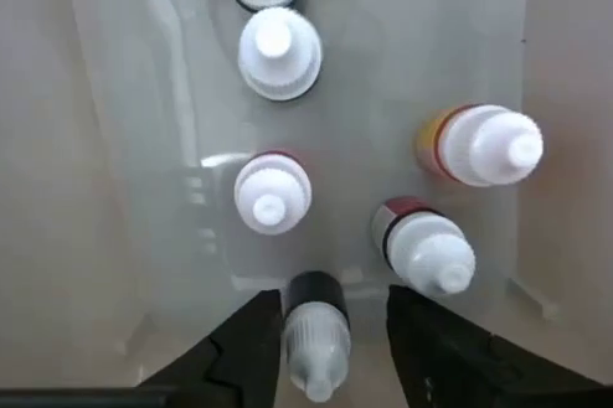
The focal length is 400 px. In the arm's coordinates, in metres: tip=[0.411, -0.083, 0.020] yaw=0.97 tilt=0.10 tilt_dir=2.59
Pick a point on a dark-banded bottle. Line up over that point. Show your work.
Dark-banded bottle: pixel (315, 335)
Where the gripper would land: (330, 295)
Offset right in the image ≈ -0.004 m
Offset up in the image ≈ -0.006 m
Image right, in the arm's axes = (cos(yaw), sin(yaw)) = (cos(0.97), sin(0.97)) = (0.565, 0.825)
Image up, in the arm's axes = (-sin(yaw), cos(yaw)) = (-0.825, 0.565)
Move = offset right × image right + offset up × image up = -0.004 × (0.565, 0.825) + (-0.006) × (-0.825, 0.565) = (0.003, -0.007) m
Target = tip + move = (0.411, -0.083) + (0.003, -0.007) = (0.414, -0.090) m
Distance to move = √(0.003² + (-0.007)²) = 0.008 m
Already lined up (within 0.02 m)? 0.008 < 0.02, so yes
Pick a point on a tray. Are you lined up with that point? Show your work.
Tray: pixel (143, 186)
Where the gripper would land: (330, 295)
Offset right in the image ≈ -0.058 m
Offset up in the image ≈ 0.026 m
Image right, in the arm's axes = (cos(yaw), sin(yaw)) = (cos(0.97), sin(0.97)) = (0.565, 0.825)
Image up, in the arm's axes = (-sin(yaw), cos(yaw)) = (-0.825, 0.565)
Move = offset right × image right + offset up × image up = -0.058 × (0.565, 0.825) + 0.026 × (-0.825, 0.565) = (-0.054, -0.033) m
Target = tip + move = (0.411, -0.083) + (-0.054, -0.033) = (0.357, -0.116) m
Distance to move = √((-0.054)² + (-0.033)²) = 0.063 m
Lined up (within 0.02 m)? 0.063 ≥ 0.02, so no
